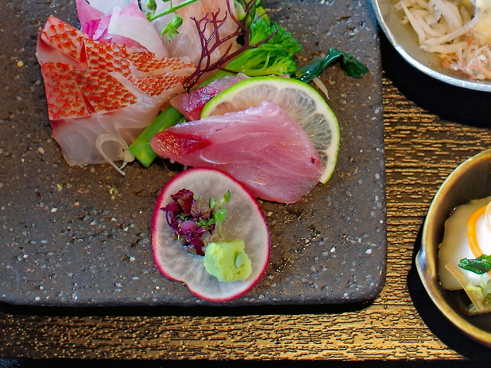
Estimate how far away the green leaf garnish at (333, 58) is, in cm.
55.1
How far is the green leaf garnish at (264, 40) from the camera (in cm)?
54.9
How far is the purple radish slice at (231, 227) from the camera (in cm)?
53.6
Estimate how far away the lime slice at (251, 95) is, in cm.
54.1
